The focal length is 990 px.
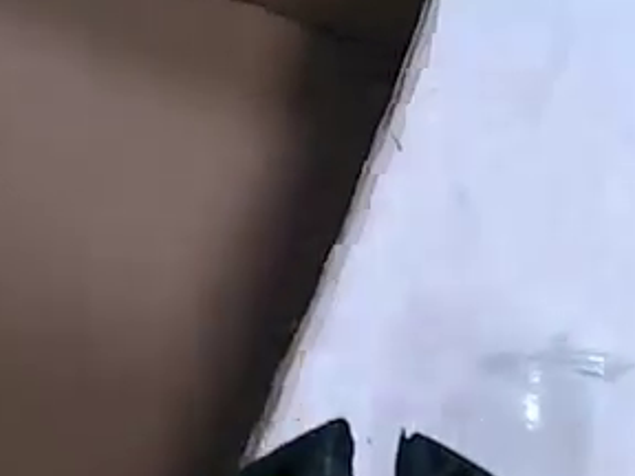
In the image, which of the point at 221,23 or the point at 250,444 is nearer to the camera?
the point at 250,444

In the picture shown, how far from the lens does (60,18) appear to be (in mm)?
274

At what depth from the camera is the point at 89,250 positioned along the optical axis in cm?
24.8

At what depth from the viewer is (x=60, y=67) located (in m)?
0.268

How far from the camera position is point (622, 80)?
0.268m

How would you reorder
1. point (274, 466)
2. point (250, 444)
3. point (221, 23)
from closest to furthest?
point (274, 466)
point (250, 444)
point (221, 23)

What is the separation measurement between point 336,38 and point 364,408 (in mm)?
99

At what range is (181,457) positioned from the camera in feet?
0.740

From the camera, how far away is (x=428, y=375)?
0.238 metres

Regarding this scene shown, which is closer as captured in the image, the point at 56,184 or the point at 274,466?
the point at 274,466

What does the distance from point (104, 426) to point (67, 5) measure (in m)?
0.113

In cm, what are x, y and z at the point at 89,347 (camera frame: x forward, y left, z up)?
(23.8, 5.3, -2.6)

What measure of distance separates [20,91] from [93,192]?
3.4 cm

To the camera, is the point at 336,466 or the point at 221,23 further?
the point at 221,23

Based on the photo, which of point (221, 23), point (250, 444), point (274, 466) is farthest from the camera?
point (221, 23)

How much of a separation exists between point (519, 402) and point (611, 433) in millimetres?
24

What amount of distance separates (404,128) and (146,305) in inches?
3.15

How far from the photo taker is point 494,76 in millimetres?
270

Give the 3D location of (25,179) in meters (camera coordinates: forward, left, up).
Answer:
(0.256, 0.071, 0.014)

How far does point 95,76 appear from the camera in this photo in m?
0.267

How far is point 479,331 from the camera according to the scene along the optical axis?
242 millimetres

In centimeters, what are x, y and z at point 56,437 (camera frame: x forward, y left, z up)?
(22.9, 5.9, -4.5)

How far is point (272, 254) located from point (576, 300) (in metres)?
0.077
